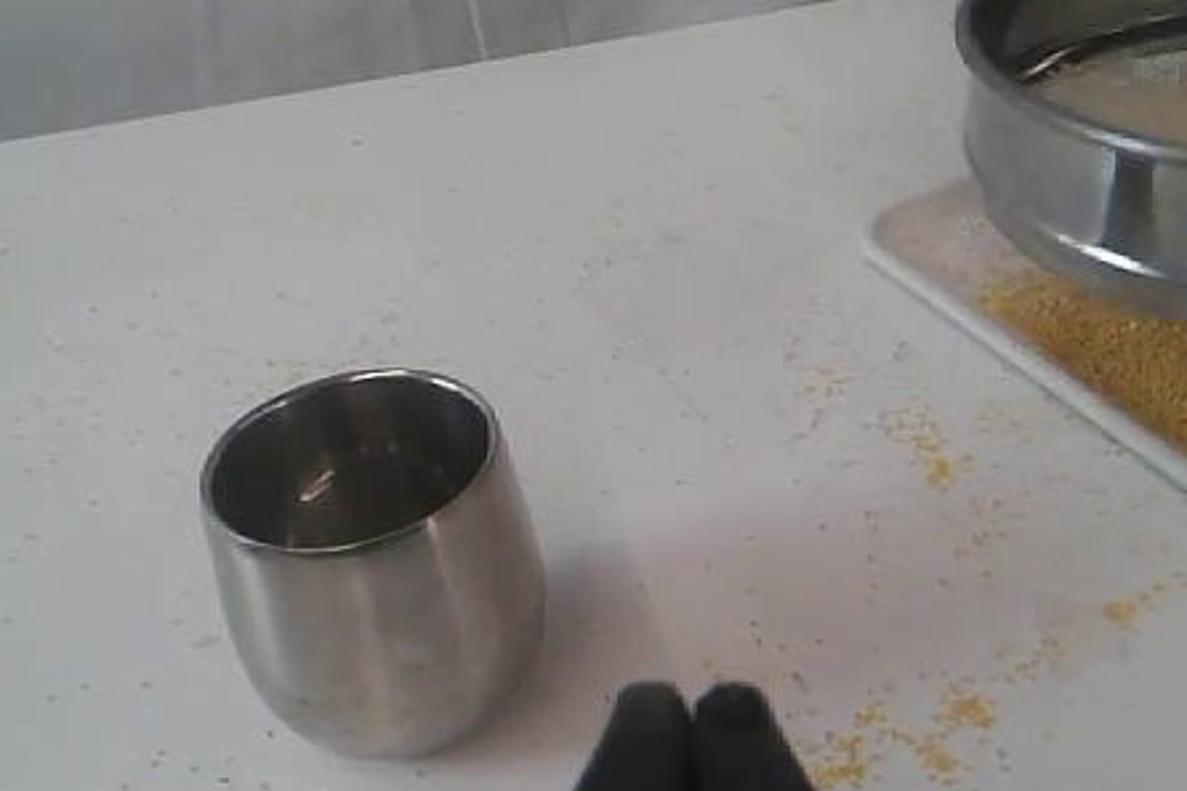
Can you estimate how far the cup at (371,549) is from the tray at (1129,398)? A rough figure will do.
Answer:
255 mm
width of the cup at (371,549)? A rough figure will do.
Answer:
68 mm
